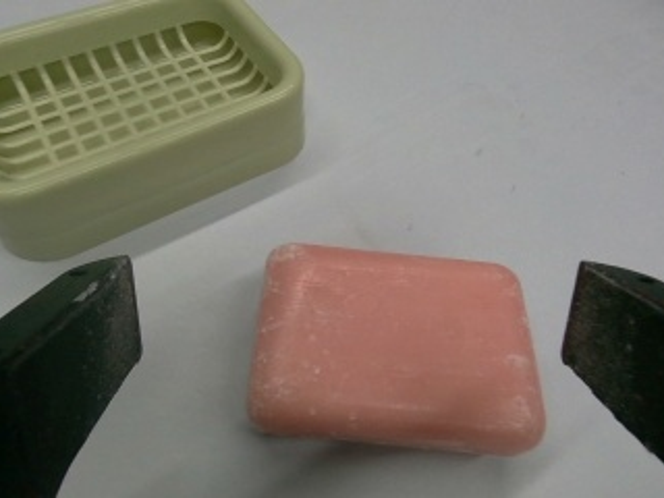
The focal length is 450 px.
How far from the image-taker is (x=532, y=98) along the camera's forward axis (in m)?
0.224

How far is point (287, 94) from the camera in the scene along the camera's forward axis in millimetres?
160

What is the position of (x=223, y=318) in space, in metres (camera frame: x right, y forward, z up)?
(-0.036, 0.146, -0.023)

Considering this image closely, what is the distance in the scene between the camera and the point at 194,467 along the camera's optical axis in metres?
0.122

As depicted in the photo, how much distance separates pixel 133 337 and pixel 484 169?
15.8 cm

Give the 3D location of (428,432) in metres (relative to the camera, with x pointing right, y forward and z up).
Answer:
(0.023, 0.108, -0.044)

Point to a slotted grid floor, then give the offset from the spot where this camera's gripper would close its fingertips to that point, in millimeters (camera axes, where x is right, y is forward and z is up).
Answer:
(108, 115), offset (-89, 53, 58)

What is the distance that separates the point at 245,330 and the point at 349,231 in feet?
0.177

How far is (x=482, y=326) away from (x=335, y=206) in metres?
0.075

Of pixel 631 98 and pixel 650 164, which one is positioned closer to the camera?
pixel 650 164

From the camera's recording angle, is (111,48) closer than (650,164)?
Yes

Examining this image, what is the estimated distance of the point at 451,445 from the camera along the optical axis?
11.0cm

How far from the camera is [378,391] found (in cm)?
11.0

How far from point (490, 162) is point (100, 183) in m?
0.154

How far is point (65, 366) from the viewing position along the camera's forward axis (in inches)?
2.56

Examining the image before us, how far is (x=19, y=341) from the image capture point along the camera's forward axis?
0.058 metres

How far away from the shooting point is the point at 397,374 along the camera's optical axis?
0.371ft

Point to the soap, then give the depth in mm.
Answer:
(397, 345), 117 mm

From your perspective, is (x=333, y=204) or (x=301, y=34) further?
(x=301, y=34)
